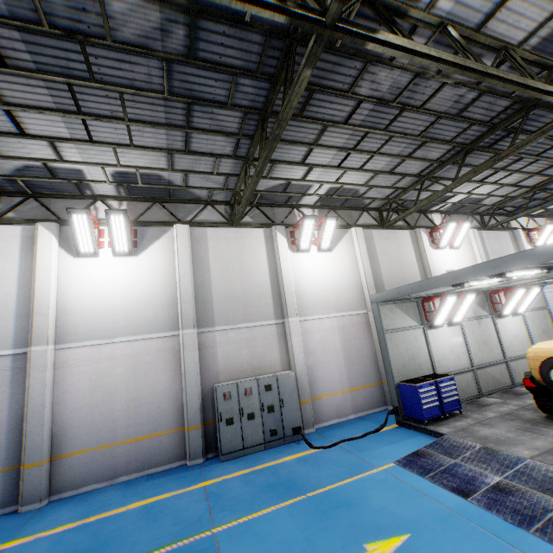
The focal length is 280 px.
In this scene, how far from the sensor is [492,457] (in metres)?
6.29

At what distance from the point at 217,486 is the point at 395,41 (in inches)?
405

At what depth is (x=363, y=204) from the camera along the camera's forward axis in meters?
13.5

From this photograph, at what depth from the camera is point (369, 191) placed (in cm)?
1224

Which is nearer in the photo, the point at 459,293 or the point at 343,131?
the point at 343,131

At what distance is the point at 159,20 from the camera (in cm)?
492

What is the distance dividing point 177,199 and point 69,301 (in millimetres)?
5061

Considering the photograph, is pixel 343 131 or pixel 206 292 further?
pixel 206 292

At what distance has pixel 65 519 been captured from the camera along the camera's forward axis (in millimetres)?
6453

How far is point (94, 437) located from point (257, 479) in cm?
493

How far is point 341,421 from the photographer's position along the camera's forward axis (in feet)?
35.0

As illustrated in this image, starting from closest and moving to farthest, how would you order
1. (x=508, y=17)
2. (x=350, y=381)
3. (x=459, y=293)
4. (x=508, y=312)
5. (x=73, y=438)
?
(x=508, y=17) < (x=73, y=438) < (x=459, y=293) < (x=350, y=381) < (x=508, y=312)

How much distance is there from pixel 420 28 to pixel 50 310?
464 inches

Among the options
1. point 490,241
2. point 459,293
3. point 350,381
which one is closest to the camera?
point 459,293

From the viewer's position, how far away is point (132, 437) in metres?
8.38

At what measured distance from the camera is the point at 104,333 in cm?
881

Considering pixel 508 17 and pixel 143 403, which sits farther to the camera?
pixel 143 403

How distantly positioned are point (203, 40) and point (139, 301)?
7.49m

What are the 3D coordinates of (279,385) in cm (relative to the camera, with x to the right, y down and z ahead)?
(10, 378, 956)

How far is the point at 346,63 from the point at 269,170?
4.12 metres

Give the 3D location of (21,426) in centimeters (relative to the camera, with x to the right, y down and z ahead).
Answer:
(-703, 413, 762)

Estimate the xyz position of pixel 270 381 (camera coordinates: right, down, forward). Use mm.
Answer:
(-193, 3607, 9500)

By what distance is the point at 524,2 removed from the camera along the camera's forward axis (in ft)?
17.8
